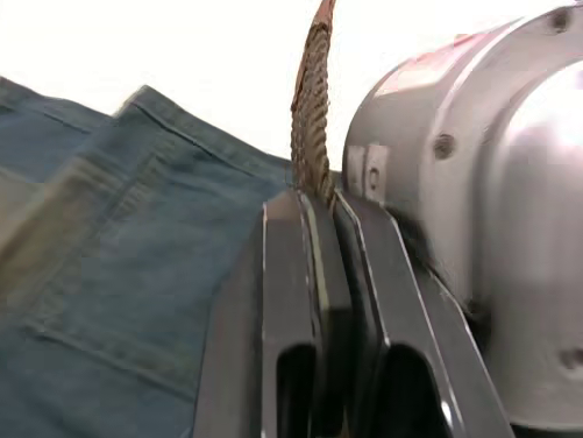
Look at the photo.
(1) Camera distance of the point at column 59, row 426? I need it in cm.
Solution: 22.3
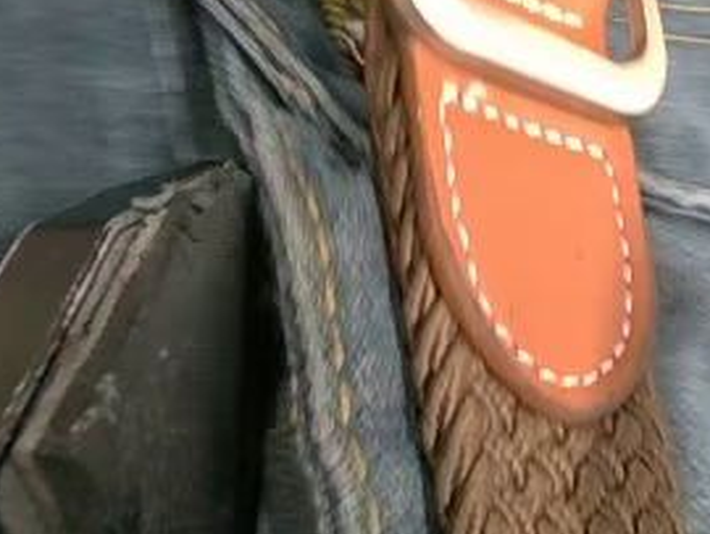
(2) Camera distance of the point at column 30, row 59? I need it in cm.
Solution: 10.5
